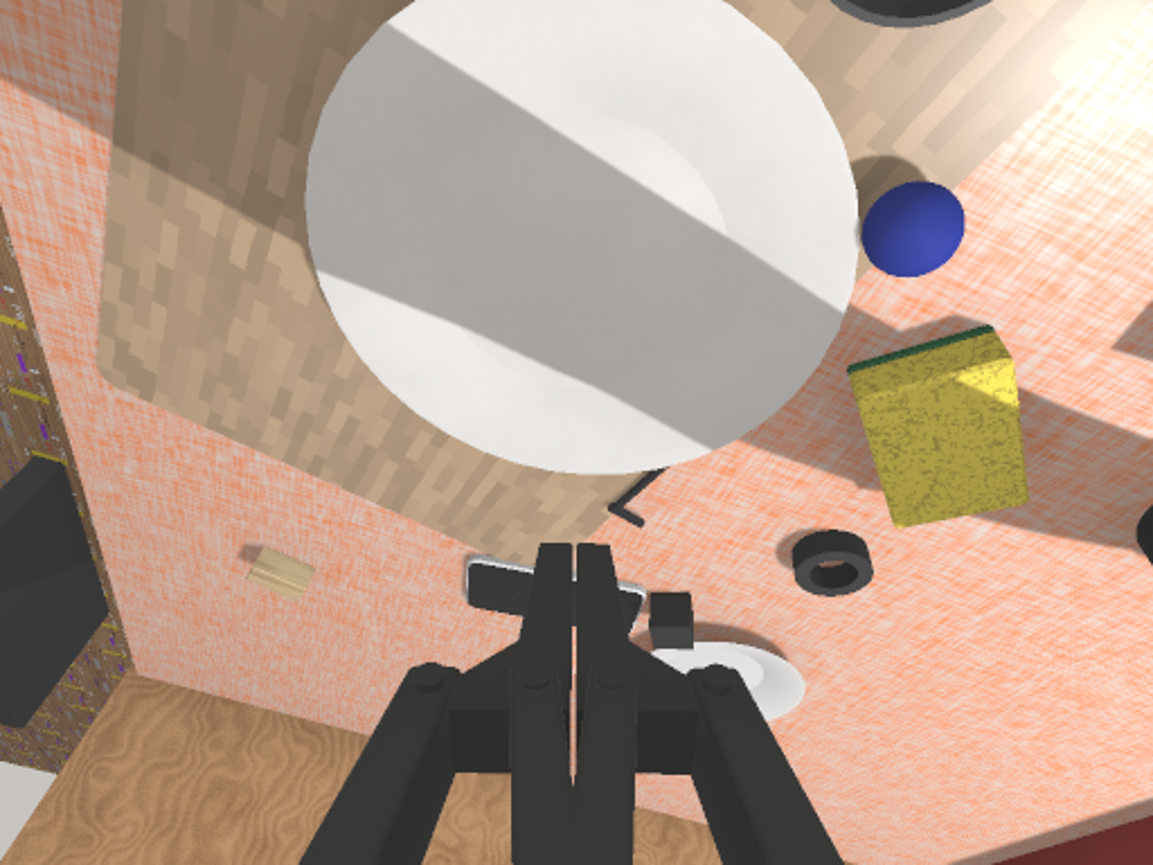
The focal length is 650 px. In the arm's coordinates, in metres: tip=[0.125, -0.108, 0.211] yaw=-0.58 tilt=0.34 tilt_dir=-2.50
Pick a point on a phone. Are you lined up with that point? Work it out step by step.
Phone: at (512, 582)
Spot straight below the gripper: (636, 162)
Error right in the image ≈ -0.078 m
Error up in the image ≈ -0.336 m
Image right, in the arm's axes = (cos(yaw), sin(yaw)) = (cos(-0.58), sin(-0.58)) = (0.836, -0.548)
Image up, in the arm's axes = (-sin(yaw), cos(yaw)) = (0.548, 0.836)
Move = error right × image right + error up × image up = -0.078 × (0.836, -0.548) + (-0.336) × (0.548, 0.836) = (-0.249, -0.238) m
Target = tip + move = (0.125, -0.108) + (-0.249, -0.238) = (-0.124, -0.346) m
Length of the move = √((-0.249)² + (-0.238)²) = 0.344 m
Lined up (within 0.02 m)? 0.344 ≥ 0.02, so no
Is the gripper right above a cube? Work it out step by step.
Cube: at (672, 620)
Spot straight below the gripper: (636, 162)
Error right in the image ≈ 0.051 m
Error up in the image ≈ -0.337 m
Image right, in the arm's axes = (cos(yaw), sin(yaw)) = (cos(-0.58), sin(-0.58)) = (0.836, -0.548)
Image up, in the arm's axes = (-sin(yaw), cos(yaw)) = (0.548, 0.836)
Move = error right × image right + error up × image up = 0.051 × (0.836, -0.548) + (-0.337) × (0.548, 0.836) = (-0.142, -0.310) m
Target = tip + move = (0.125, -0.108) + (-0.142, -0.310) = (-0.017, -0.418) m
Length of the move = √((-0.142)² + (-0.310)²) = 0.341 m
Lined up (within 0.02 m)? 0.341 ≥ 0.02, so no
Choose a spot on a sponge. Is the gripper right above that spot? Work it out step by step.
Sponge: at (944, 426)
Spot straight below the gripper: (636, 162)
Error right in the image ≈ 0.169 m
Error up in the image ≈ -0.118 m
Image right, in the arm's axes = (cos(yaw), sin(yaw)) = (cos(-0.58), sin(-0.58)) = (0.836, -0.548)
Image up, in the arm's axes = (-sin(yaw), cos(yaw)) = (0.548, 0.836)
Move = error right × image right + error up × image up = 0.169 × (0.836, -0.548) + (-0.118) × (0.548, 0.836) = (0.077, -0.191) m
Target = tip + move = (0.125, -0.108) + (0.077, -0.191) = (0.202, -0.299) m
Length of the move = √(0.077² + (-0.191)²) = 0.206 m
Lined up (within 0.02 m)? 0.206 ≥ 0.02, so no
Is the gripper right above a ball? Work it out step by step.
Ball: at (913, 228)
Spot straight below the gripper: (636, 162)
Error right in the image ≈ 0.114 m
Error up in the image ≈ -0.009 m
Image right, in the arm's axes = (cos(yaw), sin(yaw)) = (cos(-0.58), sin(-0.58)) = (0.836, -0.548)
Image up, in the arm's axes = (-sin(yaw), cos(yaw)) = (0.548, 0.836)
Move = error right × image right + error up × image up = 0.114 × (0.836, -0.548) + (-0.009) × (0.548, 0.836) = (0.090, -0.070) m
Target = tip + move = (0.125, -0.108) + (0.090, -0.070) = (0.215, -0.178) m
Length of the move = √(0.090² + (-0.070)²) = 0.114 m
Lined up (within 0.02 m)? 0.114 ≥ 0.02, so no
